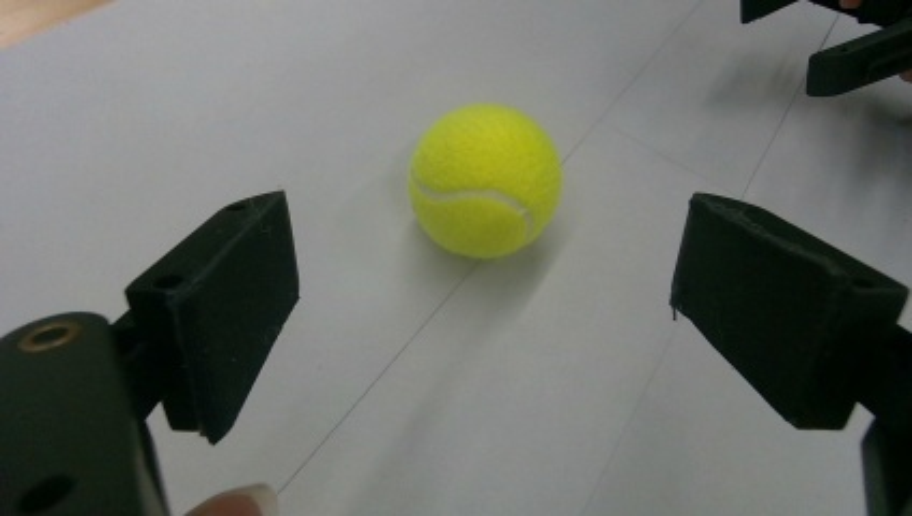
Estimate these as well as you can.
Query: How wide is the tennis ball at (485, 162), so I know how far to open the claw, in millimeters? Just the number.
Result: 61
